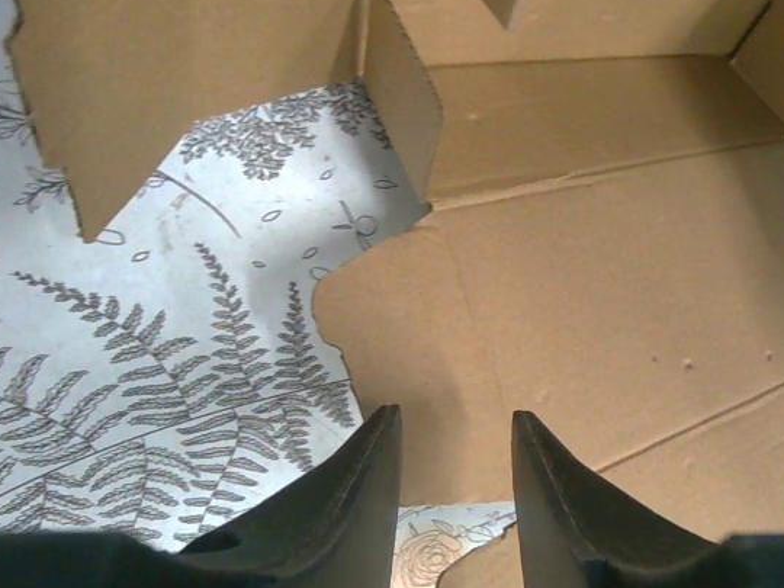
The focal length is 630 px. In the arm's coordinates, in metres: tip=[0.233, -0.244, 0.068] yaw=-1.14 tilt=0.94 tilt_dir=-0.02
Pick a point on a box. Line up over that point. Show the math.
Box: pixel (639, 286)
Where the gripper would land: (411, 408)
Offset right in the picture ≈ 0.086 m
Offset up in the picture ≈ 0.035 m
Picture right, in the arm's axes = (cos(yaw), sin(yaw)) = (cos(-1.14), sin(-1.14)) = (0.418, -0.909)
Picture up, in the arm's axes = (-sin(yaw), cos(yaw)) = (0.909, 0.418)
Move = offset right * picture right + offset up * picture up = 0.086 * (0.418, -0.909) + 0.035 * (0.909, 0.418) = (0.068, -0.064) m
Goal = tip + move = (0.233, -0.244) + (0.068, -0.064) = (0.301, -0.308) m
Length of the move = sqrt(0.068^2 + (-0.064)^2) = 0.093 m
Lined up to begin with (within 0.02 m)? 0.093 >= 0.02, so no
